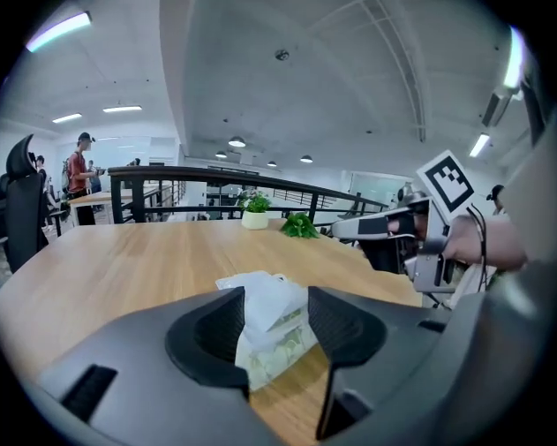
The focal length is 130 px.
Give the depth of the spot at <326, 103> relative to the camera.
Close to 105.0 inches.
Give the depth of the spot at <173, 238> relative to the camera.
Close to 15.4 inches.
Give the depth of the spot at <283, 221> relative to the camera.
Close to 31.6 inches.
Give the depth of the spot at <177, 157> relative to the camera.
Close to 142.4 inches.
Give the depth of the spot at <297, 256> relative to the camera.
Close to 16.2 inches.
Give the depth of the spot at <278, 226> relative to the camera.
Close to 27.3 inches.
